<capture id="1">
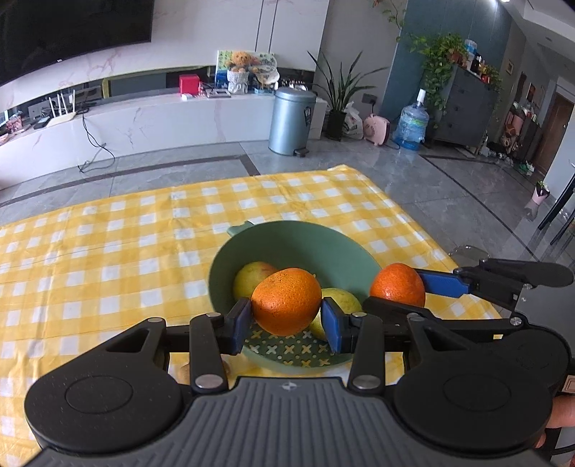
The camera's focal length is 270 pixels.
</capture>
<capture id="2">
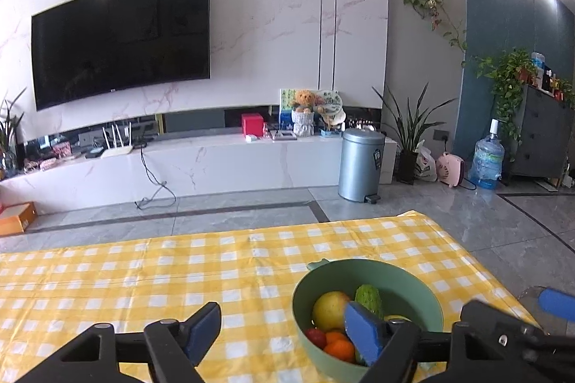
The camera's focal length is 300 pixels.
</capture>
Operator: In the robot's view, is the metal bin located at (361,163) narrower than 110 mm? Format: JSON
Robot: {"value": false}
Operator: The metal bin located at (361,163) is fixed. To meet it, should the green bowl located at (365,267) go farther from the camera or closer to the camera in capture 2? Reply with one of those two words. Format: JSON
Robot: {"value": "farther"}
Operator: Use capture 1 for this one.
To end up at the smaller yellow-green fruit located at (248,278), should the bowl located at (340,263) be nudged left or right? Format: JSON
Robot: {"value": "left"}
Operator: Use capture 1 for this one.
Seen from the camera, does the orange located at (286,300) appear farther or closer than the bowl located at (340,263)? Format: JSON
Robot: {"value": "closer"}
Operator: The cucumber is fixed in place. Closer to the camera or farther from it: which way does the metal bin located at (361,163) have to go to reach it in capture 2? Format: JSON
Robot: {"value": "closer"}
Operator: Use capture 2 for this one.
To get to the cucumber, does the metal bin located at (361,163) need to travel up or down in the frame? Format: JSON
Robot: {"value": "down"}
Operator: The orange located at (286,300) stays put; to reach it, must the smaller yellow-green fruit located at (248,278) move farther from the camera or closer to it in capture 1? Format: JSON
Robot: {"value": "closer"}
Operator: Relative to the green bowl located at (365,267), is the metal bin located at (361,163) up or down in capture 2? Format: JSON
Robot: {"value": "up"}
